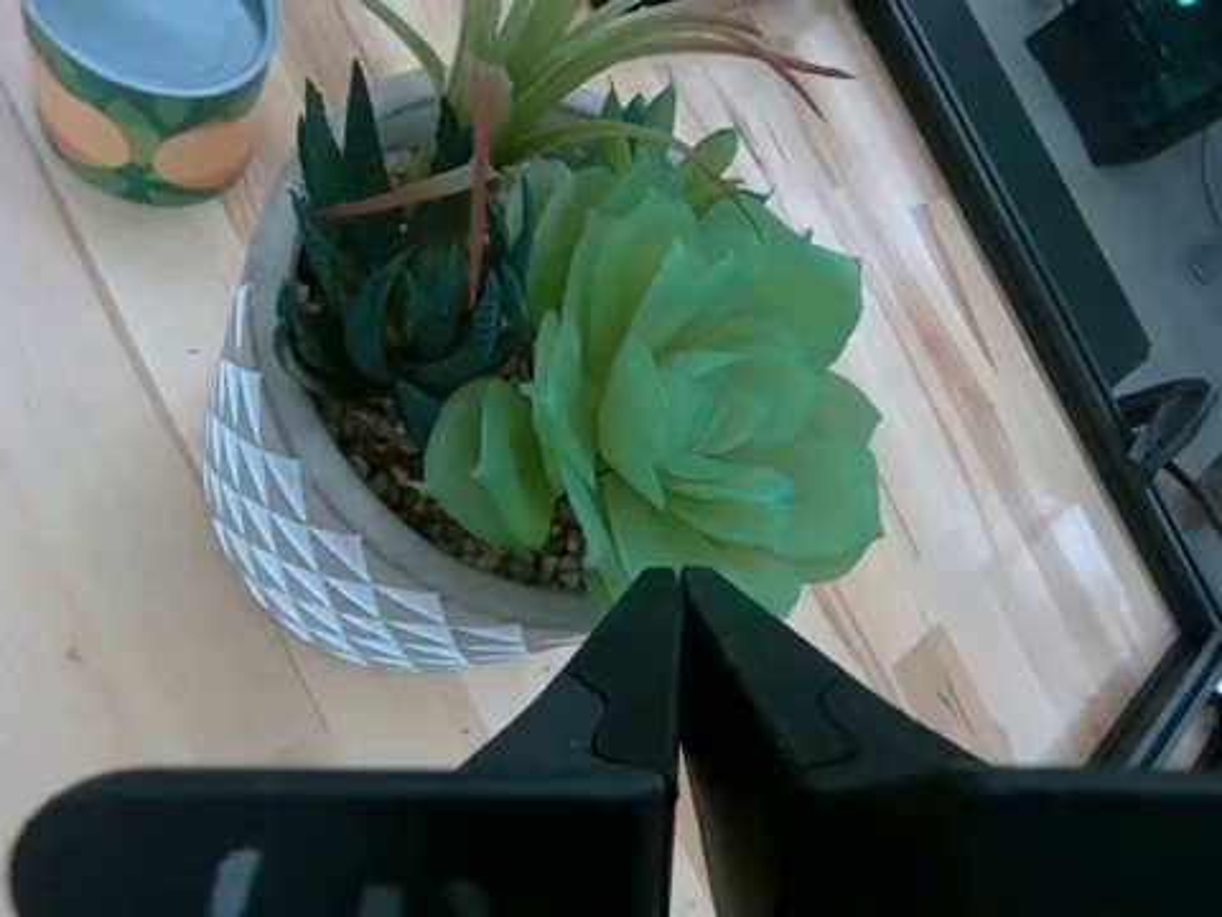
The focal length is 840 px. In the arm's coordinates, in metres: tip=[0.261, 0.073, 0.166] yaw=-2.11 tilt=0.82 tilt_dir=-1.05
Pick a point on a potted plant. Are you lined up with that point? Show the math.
Potted plant: pixel (535, 411)
Spot straight below the gripper: (443, 672)
Offset right in the image ≈ -0.012 m (as if seen from straight overhead; perspective puts the point's pixel right of the landing spot)
Offset up in the image ≈ 0.034 m
Image right, in the arm's axes = (cos(yaw), sin(yaw)) = (cos(-2.11), sin(-2.11)) = (-0.513, -0.858)
Image up, in the arm's axes = (-sin(yaw), cos(yaw)) = (0.858, -0.513)
Move = offset right × image right + offset up × image up = -0.012 × (-0.513, -0.858) + 0.034 × (0.858, -0.513) = (0.035, -0.007) m
New position = tip + move = (0.261, 0.073) + (0.035, -0.007) = (0.296, 0.066) m
Distance to move = √(0.035² + (-0.007)²) = 0.036 m
Lined up (within 0.02 m)? 0.036 ≥ 0.02, so no
